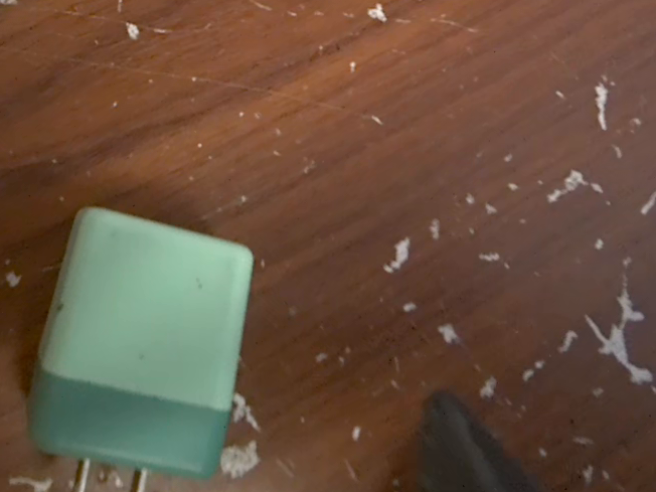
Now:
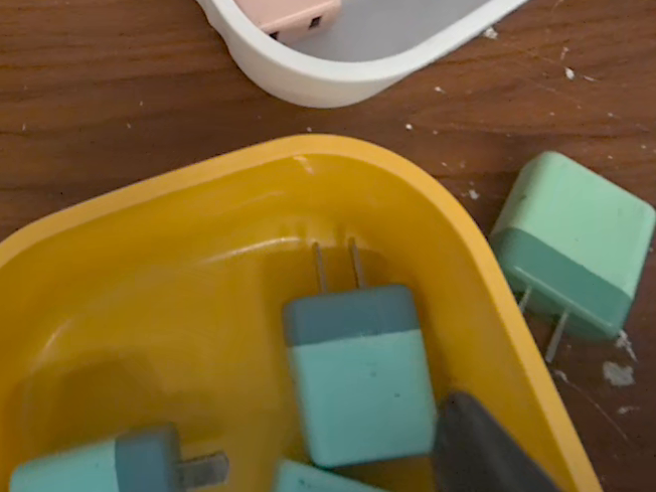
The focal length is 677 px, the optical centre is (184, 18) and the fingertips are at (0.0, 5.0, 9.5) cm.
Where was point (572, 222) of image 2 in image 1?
[132, 332]
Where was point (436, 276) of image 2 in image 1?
out of view
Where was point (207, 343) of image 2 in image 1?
out of view
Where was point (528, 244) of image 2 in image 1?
[72, 395]
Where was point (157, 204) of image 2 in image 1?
out of view
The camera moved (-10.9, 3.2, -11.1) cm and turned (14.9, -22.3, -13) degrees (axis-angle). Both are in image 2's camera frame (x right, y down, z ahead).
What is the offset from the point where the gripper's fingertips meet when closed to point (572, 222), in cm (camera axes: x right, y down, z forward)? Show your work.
In image 1: (132, 332)
Lens distortion: small
Without the rotation = (132, 332) rotated by (-14.9, 22.3, 13) degrees = (307, 603)
Shift in y = 603 - 222 = 381 px
Pixels from centre = 603 - 18 = 585 px
Depth = (focal length * move down - pixels from centre * move ahead) / shift = (677 * 3.2 - 585 * (-11.1)) / 381 = (2166.4 - (-6493.5)) / 381 = 8659.9 / 381 = 22.7 cm
Right of the camera ~ 13.0 cm
Down from the camera ~ 6.3 cm
Offset = (right, down, depth) - fingertips = (13.0, 6.3, 22.7) - (0.0, 5.0, 9.5) = (13.0, 1.3, 13.2) cm
Would the fingertips close on that exact spot? no
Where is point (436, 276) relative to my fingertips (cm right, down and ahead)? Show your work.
In image 1: out of view, so can't triangulate
Depth by eye ~ 20.9 cm
Right of the camera ~ 7.8 cm
Down from the camera ~ 7.4 cm
Offset = (right, down, depth) - fingertips = (7.8, 7.4, 20.9) - (0.0, 5.0, 9.5) = (7.8, 2.4, 11.4) cm
Would the fingertips close on that exact spot? no
